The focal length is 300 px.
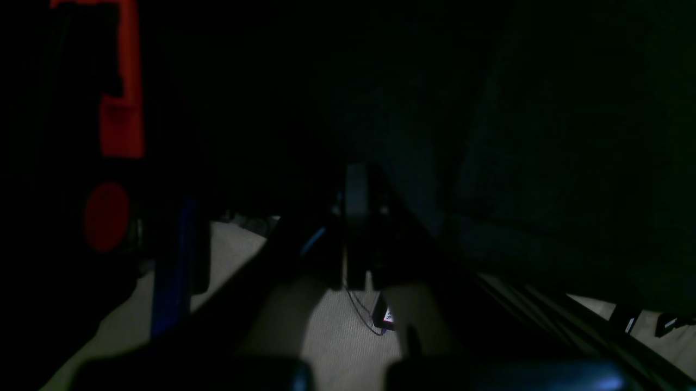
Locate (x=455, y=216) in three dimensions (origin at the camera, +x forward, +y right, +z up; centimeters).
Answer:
(14.0, 4.8, -0.9)

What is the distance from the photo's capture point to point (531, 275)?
0.501 feet

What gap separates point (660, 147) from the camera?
14.6 centimetres

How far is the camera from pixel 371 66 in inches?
4.77

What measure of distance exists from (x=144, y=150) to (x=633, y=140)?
8.68 inches

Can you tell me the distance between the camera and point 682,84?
140 mm

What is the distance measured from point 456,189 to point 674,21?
0.420 feet

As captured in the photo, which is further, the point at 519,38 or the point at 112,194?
the point at 519,38

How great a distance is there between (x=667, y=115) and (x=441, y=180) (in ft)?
0.391

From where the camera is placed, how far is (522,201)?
0.469 ft

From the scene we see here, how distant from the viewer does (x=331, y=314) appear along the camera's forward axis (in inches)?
36.10

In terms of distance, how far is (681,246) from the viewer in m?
0.162

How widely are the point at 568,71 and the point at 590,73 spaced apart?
0.012m

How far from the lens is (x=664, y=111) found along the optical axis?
142mm

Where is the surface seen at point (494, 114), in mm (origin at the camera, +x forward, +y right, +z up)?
(132, 63, 37)

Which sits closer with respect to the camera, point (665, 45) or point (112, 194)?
point (112, 194)

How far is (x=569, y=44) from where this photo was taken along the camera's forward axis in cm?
12.9

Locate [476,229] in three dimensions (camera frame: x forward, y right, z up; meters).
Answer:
(0.143, 0.059, -0.015)

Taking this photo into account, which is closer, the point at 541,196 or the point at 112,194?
the point at 112,194

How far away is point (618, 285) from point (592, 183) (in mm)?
65
